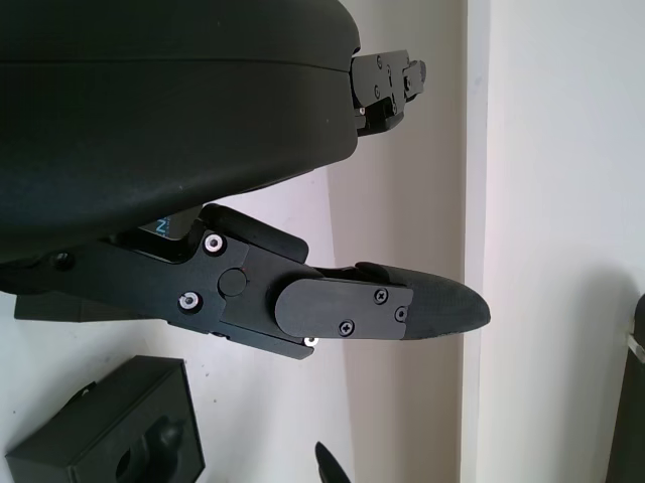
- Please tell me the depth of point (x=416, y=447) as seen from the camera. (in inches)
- About 27.0 in from the camera.
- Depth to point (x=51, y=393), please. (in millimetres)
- It's roughly 194 mm from the lens.
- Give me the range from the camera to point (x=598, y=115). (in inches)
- Its depth is about 16.8 in.
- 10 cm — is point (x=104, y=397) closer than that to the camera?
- No
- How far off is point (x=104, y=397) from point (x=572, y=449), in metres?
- Best guess: 0.635 m.
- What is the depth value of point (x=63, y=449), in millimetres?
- The camera is 173 mm from point (x=63, y=449).
